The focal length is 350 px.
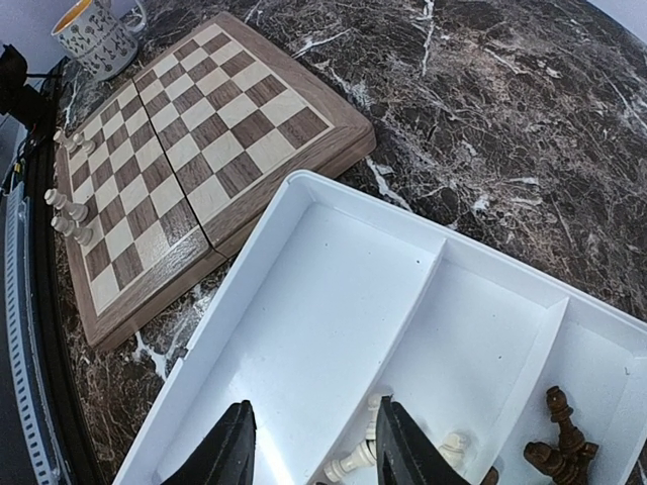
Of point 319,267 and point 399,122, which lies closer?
point 319,267

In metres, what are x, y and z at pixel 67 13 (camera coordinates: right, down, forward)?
(-0.367, -0.341, 0.344)

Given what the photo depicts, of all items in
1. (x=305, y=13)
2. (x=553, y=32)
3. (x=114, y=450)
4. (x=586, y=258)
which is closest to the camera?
(x=586, y=258)

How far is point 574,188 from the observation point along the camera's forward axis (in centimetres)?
20.2

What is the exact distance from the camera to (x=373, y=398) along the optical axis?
191mm

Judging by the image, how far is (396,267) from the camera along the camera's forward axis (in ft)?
0.714

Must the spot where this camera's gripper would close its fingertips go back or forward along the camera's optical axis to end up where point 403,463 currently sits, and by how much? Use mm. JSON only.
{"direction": "back", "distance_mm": 26}

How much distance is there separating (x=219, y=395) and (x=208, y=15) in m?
0.479

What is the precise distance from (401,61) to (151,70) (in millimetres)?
285

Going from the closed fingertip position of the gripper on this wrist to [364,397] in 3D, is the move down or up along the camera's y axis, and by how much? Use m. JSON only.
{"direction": "down", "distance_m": 0.034}

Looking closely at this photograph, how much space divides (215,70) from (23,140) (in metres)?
0.408

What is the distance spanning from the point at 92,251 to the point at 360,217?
23.6cm

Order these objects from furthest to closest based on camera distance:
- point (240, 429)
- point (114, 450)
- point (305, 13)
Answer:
point (305, 13)
point (114, 450)
point (240, 429)

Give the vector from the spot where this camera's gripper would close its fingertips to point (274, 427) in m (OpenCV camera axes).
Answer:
(-0.026, 0.067, 0.108)

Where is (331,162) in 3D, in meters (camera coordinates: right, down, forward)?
(0.012, -0.057, 0.238)

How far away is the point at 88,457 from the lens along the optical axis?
228mm

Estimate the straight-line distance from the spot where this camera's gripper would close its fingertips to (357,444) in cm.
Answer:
11.6

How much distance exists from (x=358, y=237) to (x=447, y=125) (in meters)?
0.116

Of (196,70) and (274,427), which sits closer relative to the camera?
(274,427)

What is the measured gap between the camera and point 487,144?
0.763 feet

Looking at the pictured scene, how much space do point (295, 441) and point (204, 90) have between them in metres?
0.306

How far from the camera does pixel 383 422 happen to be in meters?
0.089

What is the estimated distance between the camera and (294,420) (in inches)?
7.87

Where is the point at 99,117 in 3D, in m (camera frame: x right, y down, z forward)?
(-0.260, -0.152, 0.346)

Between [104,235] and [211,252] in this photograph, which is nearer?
[211,252]

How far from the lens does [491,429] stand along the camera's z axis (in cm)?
16.5

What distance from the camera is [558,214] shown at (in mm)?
201
